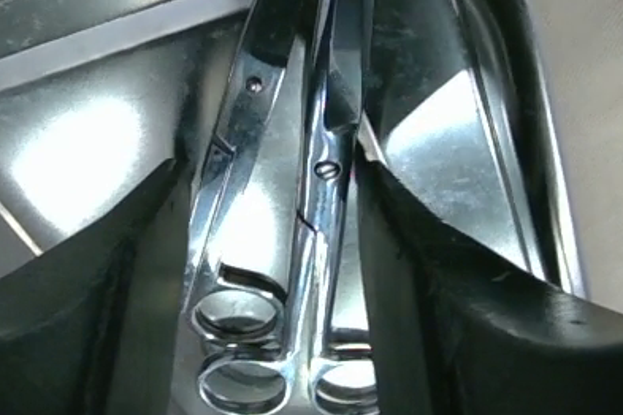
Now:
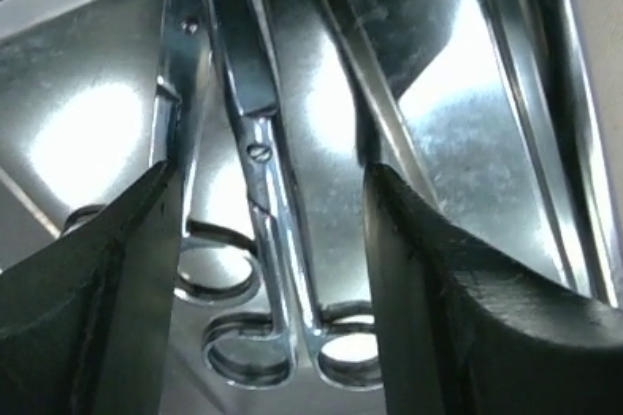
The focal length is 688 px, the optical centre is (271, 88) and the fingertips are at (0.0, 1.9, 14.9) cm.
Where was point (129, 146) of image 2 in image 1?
[122, 176]
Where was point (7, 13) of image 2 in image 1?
[19, 65]
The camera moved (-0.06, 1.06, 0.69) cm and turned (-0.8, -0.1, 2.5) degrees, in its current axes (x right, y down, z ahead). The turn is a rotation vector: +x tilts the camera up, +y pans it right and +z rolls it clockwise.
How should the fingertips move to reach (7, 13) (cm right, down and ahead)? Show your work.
Same point in image 1: (19, 65)
Lens distortion: small
Corrected for the turn = (19, 65) rotated by (0.8, 0.1, -2.5) degrees = (19, 66)
Parallax in y = 66 - 13 = 53 px
Pixels from centre = 66 - 88 = -22 px
Depth = (focal length × move down - pixels from centre × move ahead) / parallax = (688 × 1.06 - (-22) × 0.69) / 53 = (729.28 - (-15.18)) / 53 = 744.46 / 53 = 14.0 cm
Right of the camera = (x - centre x) × depth / focal length = (7 - 271) × 14.0 / 688 = -5.4 cm
Down from the camera = (y - centre y) × depth / focal length = (13 - 88) × 14.0 / 688 = -1.5 cm
From the fingertips = (right, down, depth) - fingertips = (-5.4, -1.5, 14.0) - (0.0, 1.9, 14.9) = (-5.4, -3.4, -0.9) cm
Would closing now pinch that exact spot? no
